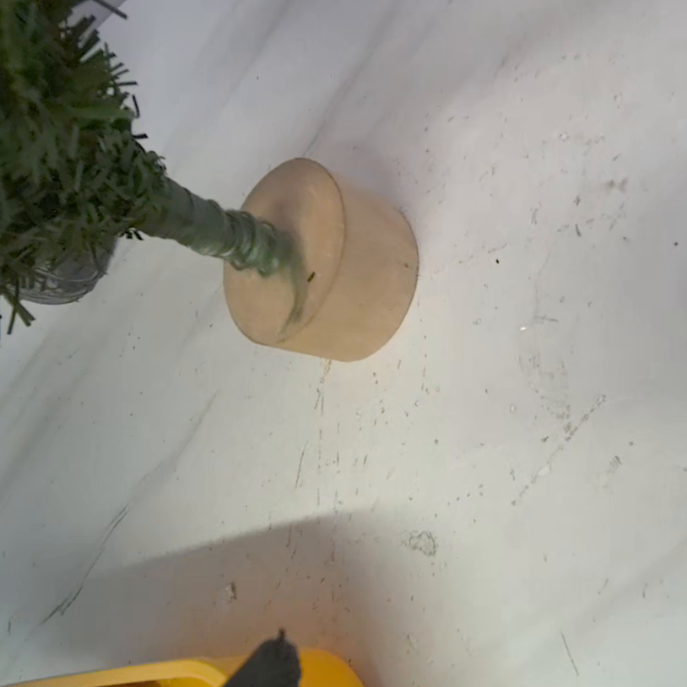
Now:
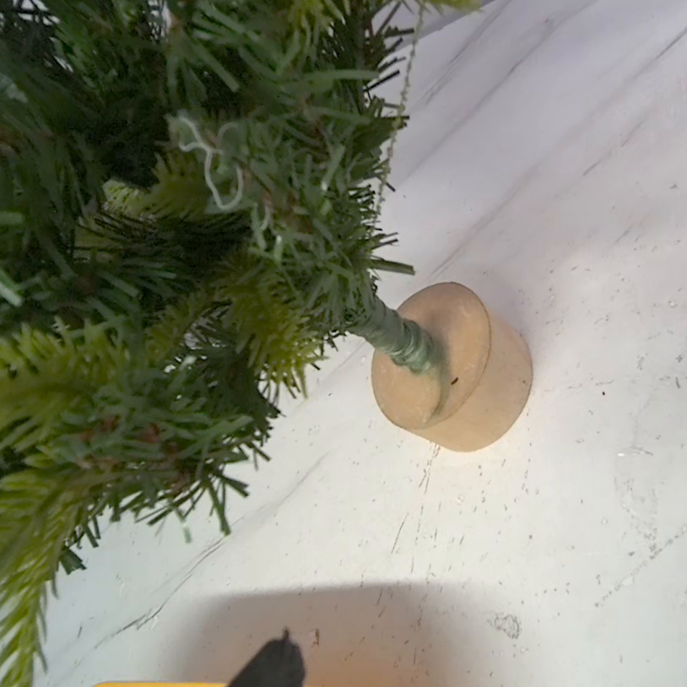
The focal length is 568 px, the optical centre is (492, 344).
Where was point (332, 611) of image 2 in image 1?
[245, 561]
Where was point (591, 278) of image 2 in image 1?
[470, 127]
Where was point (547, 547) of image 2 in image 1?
[455, 449]
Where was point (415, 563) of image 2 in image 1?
[321, 494]
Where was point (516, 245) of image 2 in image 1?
[384, 106]
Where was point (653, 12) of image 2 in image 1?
out of view
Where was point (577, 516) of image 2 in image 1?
[483, 408]
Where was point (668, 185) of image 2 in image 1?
out of view
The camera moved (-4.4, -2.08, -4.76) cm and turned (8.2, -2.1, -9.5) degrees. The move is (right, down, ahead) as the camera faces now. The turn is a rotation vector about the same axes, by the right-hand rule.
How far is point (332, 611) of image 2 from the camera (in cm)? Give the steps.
In image 1: (245, 561)
Lens distortion: small, but non-square pixels can throw off triangulation
Estimated depth: about 33.2 cm
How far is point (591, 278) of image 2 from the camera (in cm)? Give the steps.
In image 1: (470, 127)
Lens distortion: small, but non-square pixels can throw off triangulation
Estimated depth: about 32.4 cm
